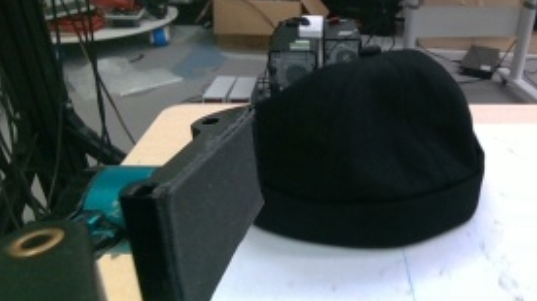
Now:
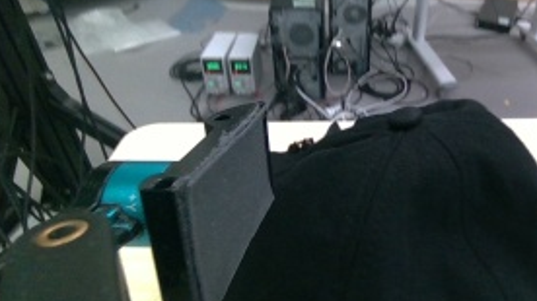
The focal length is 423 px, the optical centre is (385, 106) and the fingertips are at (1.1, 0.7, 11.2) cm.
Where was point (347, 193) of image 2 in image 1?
[325, 93]
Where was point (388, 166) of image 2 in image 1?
[356, 71]
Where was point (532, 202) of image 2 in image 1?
[453, 103]
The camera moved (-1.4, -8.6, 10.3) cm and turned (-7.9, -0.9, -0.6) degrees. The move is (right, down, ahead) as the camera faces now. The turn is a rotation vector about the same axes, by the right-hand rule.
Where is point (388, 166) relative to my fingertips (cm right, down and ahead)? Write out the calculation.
In image 1: (356, 71)
Lens distortion: small
Corrected for the turn = (356, 71) rotated by (7.9, 0.9, 0.6) degrees = (363, 11)
Parallax in y = 11 - 166 = -155 px
Pixels from centre = 11 - 106 = -95 px
Depth = (focal length × move down - pixels from centre × move ahead) / parallax = (423 × (-8.6) - (-95) × 10.3) / (-155) = (-3637.8 - (-978.5)) / (-155) = -2659.3 / (-155) = 17.2 cm
Right of the camera = (x - centre x) × depth / focal length = (388 - 385) × 17.2 / 423 = 0.1 cm
Down from the camera = (y - centre y) × depth / focal length = (166 - 106) × 17.2 / 423 = 2.4 cm
From the fingertips = (right, down, depth) - fingertips = (0.1, 2.4, 17.2) - (1.1, 0.7, 11.2) = (-1.0, 1.7, 6.0) cm
Between the fingers? no
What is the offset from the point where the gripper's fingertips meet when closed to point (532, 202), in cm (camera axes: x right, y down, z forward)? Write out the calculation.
In image 1: (453, 103)
Lens distortion: small
Corrected for the turn = (453, 103) rotated by (7.9, 0.9, 0.6) degrees = (461, 45)
Parallax in y = 45 - 202 = -157 px
Pixels from centre = 45 - 106 = -61 px
Depth = (focal length × move down - pixels from centre × move ahead) / parallax = (423 × (-8.6) - (-61) × 10.3) / (-157) = (-3637.8 - (-628.3)) / (-157) = -3009.5 / (-157) = 19.2 cm
Right of the camera = (x - centre x) × depth / focal length = (532 - 385) × 19.2 / 423 = 6.7 cm
Down from the camera = (y - centre y) × depth / focal length = (202 - 106) × 19.2 / 423 = 4.4 cm
From the fingertips = (right, down, depth) - fingertips = (6.7, 4.4, 19.2) - (1.1, 0.7, 11.2) = (5.6, 3.7, 8.0) cm
Between the fingers? no
